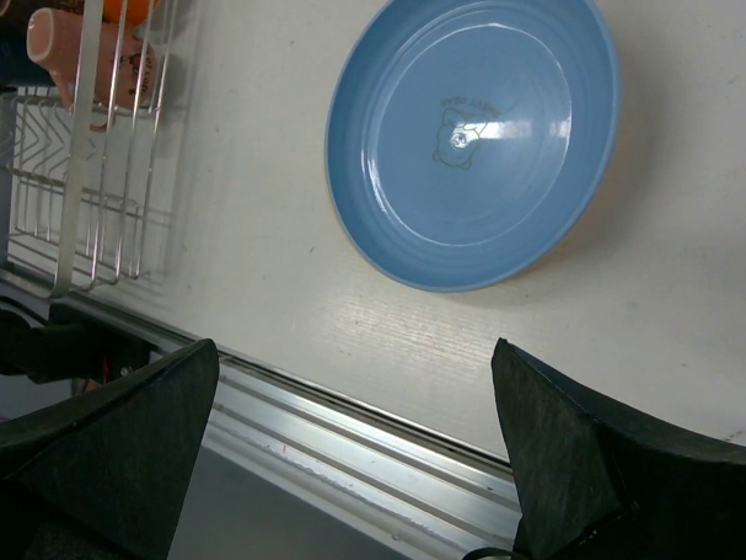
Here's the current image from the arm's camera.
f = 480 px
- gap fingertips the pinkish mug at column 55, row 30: 42.1 cm
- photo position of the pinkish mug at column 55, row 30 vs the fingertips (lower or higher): higher
